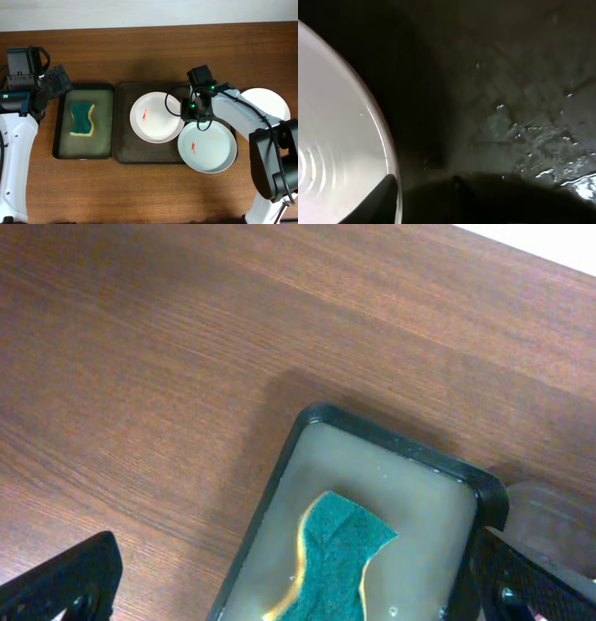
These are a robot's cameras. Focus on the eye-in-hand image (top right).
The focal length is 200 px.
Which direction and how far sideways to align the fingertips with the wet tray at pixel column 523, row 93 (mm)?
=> 46 mm right, roughly.
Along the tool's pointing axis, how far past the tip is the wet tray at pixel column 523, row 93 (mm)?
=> Looks like 15 mm.
